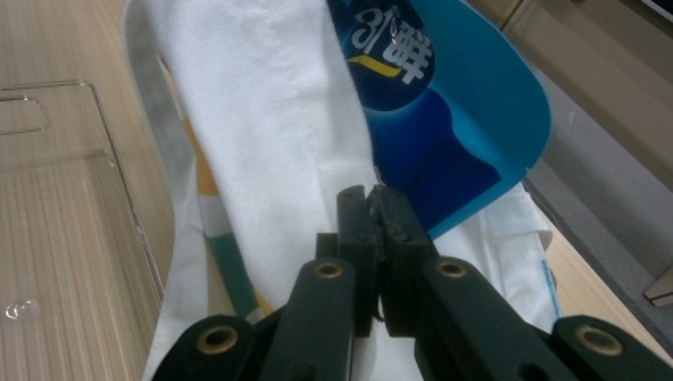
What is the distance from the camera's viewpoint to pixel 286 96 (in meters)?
0.142

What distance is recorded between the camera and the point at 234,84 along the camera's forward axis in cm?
13.1

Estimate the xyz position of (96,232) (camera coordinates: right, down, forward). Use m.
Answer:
(-0.191, 0.034, 0.273)

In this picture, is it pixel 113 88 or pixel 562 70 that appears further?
pixel 562 70

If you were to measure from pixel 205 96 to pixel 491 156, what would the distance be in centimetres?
12.2

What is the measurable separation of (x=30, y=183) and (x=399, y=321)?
1.093 ft

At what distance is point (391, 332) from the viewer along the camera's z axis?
3.17 inches

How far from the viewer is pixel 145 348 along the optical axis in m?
0.238

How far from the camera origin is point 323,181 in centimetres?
14.0

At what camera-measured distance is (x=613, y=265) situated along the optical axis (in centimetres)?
130.7

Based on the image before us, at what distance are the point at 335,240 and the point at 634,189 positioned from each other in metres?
2.107

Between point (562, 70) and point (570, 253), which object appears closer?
point (570, 253)

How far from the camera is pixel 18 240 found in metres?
0.254

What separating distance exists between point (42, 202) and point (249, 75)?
251mm

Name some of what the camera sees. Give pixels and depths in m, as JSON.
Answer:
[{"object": "blue packet", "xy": [445, 119], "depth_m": 0.165}]

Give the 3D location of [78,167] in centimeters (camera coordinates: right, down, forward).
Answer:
(-22.5, -2.0, 29.9)

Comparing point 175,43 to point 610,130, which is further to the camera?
point 610,130

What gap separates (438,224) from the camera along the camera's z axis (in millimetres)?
169
